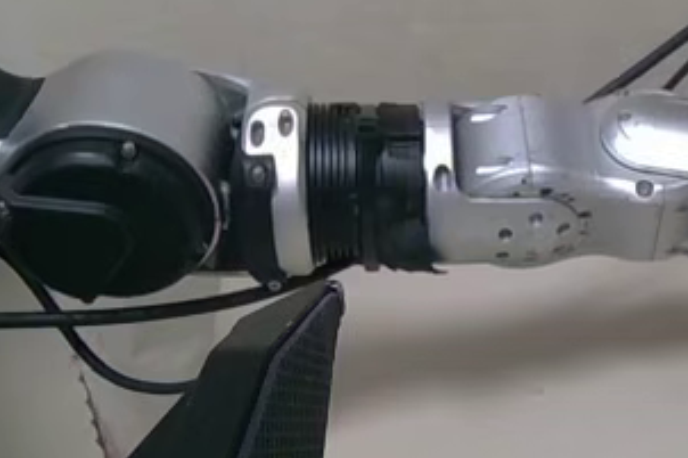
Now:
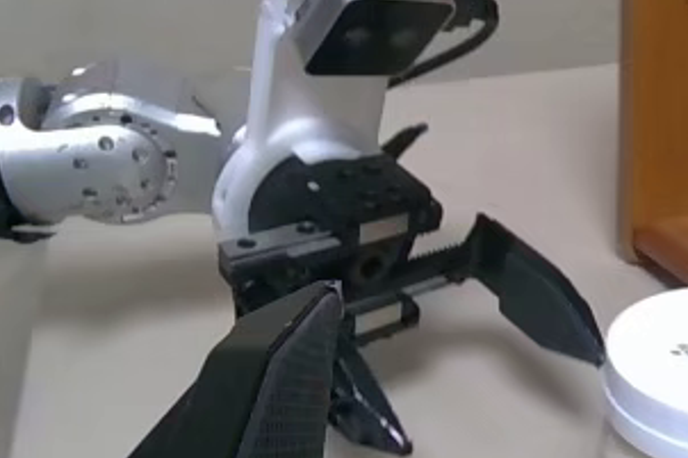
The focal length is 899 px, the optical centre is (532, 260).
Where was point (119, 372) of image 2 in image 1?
out of view
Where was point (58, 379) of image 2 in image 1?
out of view
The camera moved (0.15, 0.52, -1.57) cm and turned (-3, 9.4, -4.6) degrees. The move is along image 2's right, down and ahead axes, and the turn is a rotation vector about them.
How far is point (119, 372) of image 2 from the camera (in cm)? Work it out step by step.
In image 1: out of view, so can't triangulate
Depth by eye ≈ 35.9 cm
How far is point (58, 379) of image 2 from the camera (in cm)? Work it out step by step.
In image 1: out of view, so can't triangulate
Depth by eye ≈ 35.5 cm
